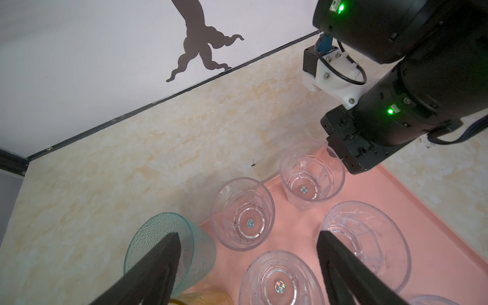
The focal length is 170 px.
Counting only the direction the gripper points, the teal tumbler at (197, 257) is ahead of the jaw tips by 5.4cm.
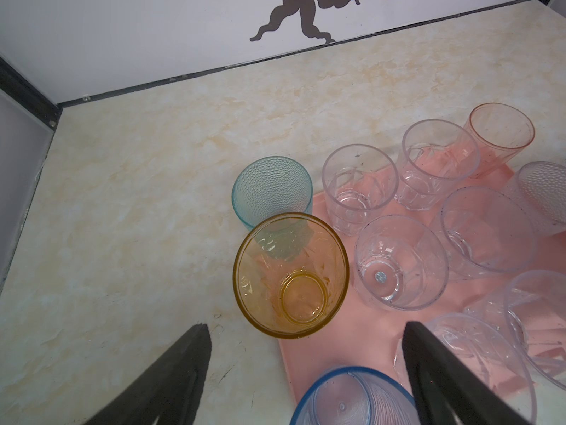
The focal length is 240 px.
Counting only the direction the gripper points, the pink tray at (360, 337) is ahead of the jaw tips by 11.5cm.
